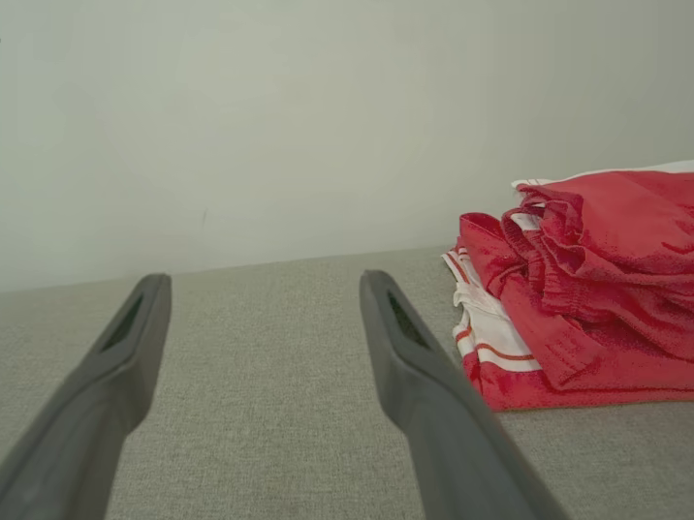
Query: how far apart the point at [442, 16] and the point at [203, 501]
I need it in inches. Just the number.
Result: 20.2
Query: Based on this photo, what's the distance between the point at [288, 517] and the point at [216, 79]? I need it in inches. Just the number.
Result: 18.6
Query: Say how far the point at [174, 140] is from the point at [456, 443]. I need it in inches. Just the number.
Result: 22.1
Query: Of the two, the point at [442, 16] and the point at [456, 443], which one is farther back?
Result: point at [442, 16]
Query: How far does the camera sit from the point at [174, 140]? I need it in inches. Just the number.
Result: 22.0
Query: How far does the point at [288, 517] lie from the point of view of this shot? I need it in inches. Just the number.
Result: 8.4
